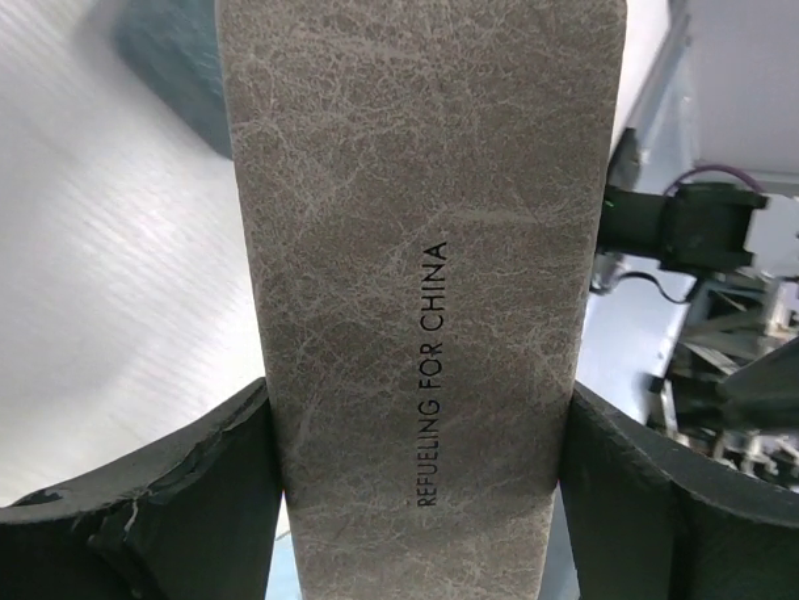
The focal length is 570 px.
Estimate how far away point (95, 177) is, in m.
0.193
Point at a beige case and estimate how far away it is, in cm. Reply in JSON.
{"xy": [423, 108], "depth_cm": 9.2}
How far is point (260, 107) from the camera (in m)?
0.092
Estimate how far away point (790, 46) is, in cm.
65.9
